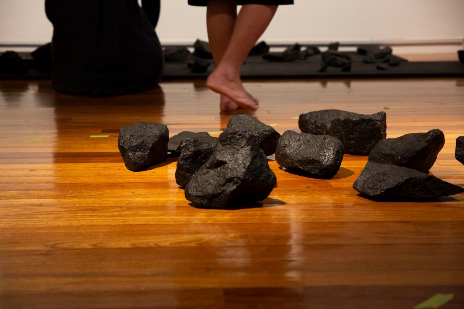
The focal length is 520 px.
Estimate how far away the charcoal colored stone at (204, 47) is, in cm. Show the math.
Edge pixels: (203, 40), (203, 58)
Real size ≈ 13.2 cm
Size in the image = 58 - 40 = 18 px
Distance from the camera = focal length × real size / size in the image = 520 × 13.2 / 18 = 381.3 cm
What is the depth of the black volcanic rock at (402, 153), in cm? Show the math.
Edge pixels: (377, 142), (437, 155)
Real size ≈ 16.7 cm
Size in the image = √((437 - 377)² + (155 - 142)²) = 61 px
Distance from the camera = focal length × real size / size in the image = 520 × 16.7 / 61 = 142.4 cm
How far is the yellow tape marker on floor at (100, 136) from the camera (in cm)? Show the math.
Edge pixels: (89, 136), (109, 136)
Real size ≈ 7.0 cm
Size in the image = 109 - 89 = 20 px
Distance from the camera = focal length × real size / size in the image = 520 × 7.0 / 20 = 182.0 cm
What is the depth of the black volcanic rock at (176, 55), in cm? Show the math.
Edge pixels: (163, 53), (190, 53)
Real size ≈ 19.8 cm
Size in the image = 190 - 163 = 27 px
Distance from the camera = focal length × real size / size in the image = 520 × 19.8 / 27 = 381.3 cm
